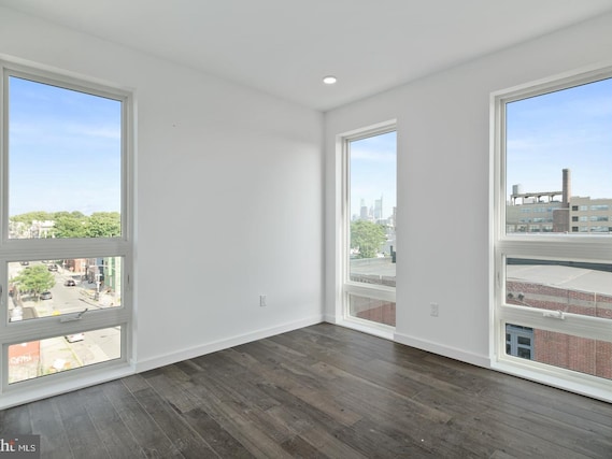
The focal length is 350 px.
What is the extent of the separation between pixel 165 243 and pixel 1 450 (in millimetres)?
1724

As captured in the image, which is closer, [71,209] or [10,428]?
[10,428]

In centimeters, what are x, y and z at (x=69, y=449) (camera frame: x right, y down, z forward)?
(-135, 126, 203)

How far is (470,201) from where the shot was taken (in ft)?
10.7

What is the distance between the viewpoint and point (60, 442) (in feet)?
6.90

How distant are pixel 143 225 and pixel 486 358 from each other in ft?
10.7

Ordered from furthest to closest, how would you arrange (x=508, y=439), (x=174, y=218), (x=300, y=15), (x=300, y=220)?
(x=300, y=220), (x=174, y=218), (x=300, y=15), (x=508, y=439)

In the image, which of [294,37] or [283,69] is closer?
[294,37]

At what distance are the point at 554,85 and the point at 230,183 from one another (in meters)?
3.04

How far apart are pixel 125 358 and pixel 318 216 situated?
2.69 meters

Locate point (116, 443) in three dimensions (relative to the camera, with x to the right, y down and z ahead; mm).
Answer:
(-1119, 1266, 2100)

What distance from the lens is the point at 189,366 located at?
324 centimetres

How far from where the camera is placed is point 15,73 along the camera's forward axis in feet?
8.69

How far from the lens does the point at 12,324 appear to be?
2.63m

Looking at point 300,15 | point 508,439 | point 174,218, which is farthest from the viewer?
point 174,218

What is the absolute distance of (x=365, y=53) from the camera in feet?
10.1

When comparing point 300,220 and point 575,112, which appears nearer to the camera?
point 575,112

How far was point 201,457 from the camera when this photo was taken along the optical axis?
78.2 inches

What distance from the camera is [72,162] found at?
2909 millimetres

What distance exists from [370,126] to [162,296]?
2.90 metres

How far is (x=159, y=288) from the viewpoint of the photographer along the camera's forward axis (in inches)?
127

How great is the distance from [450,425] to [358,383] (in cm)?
79

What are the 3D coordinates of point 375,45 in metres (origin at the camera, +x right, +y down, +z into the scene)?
(0.59, -1.55, 2.96)
